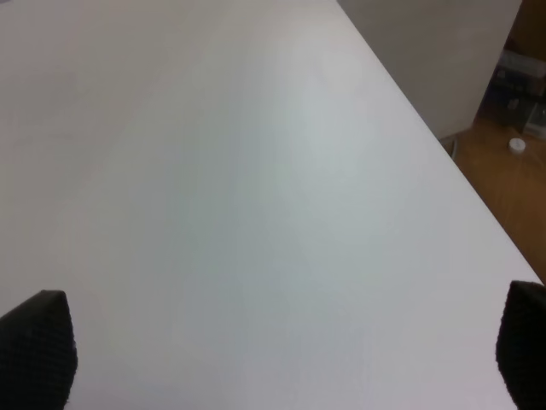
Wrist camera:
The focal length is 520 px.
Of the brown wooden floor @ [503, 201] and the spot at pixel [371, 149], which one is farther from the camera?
The brown wooden floor @ [503, 201]

